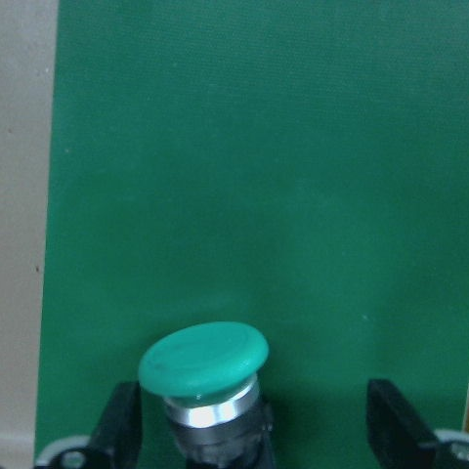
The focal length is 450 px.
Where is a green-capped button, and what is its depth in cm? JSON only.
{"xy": [204, 359], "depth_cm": 13.9}
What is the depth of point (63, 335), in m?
0.149
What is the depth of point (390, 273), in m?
0.152
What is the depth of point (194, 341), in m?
0.145
